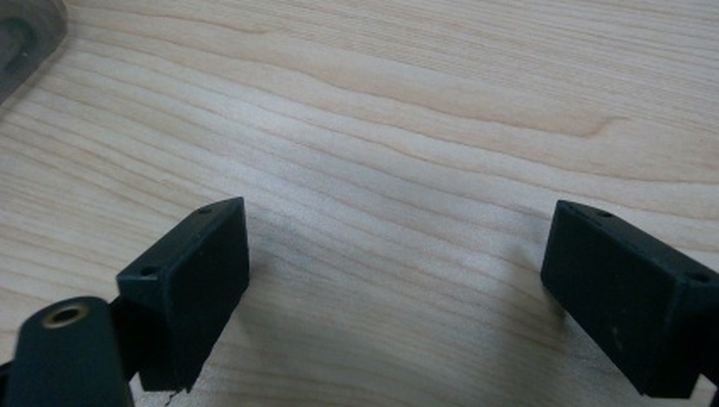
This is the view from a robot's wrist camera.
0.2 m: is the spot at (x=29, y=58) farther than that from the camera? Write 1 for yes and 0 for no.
0
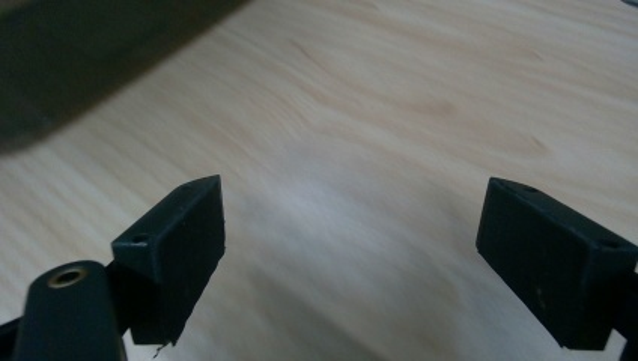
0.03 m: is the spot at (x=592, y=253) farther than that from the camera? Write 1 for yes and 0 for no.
1
